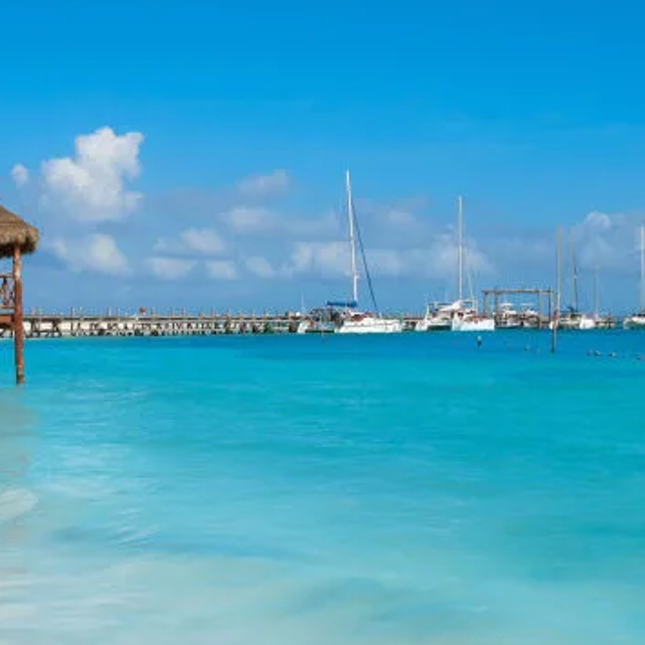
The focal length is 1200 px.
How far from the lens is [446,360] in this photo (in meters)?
49.6

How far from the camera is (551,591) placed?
7.56m

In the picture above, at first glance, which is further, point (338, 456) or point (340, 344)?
point (340, 344)

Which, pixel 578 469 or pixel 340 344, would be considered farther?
pixel 340 344

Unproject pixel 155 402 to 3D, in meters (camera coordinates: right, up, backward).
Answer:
(-3.34, -1.60, -23.93)

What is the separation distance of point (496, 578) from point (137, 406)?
1565cm

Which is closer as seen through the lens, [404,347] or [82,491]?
[82,491]

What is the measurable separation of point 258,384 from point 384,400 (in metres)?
6.47

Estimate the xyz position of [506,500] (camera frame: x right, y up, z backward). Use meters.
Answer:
(1.73, -1.69, -11.48)

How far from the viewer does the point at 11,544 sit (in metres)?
8.13

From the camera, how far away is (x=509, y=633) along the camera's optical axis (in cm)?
644

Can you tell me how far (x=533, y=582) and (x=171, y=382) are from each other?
79.7 ft

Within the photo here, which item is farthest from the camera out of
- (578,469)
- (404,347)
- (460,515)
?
(404,347)

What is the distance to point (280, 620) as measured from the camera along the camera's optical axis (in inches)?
255

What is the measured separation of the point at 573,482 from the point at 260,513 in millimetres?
4176

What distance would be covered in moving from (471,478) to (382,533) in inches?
145

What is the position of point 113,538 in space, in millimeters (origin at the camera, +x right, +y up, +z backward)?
(-1512, -1565, -8665)

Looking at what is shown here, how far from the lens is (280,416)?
20822mm

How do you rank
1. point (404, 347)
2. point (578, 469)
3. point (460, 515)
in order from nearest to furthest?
point (460, 515) < point (578, 469) < point (404, 347)

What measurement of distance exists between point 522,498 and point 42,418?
975 centimetres

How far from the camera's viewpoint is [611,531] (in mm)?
9953

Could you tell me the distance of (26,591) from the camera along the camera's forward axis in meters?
6.69

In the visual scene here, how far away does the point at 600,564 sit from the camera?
8.55 metres
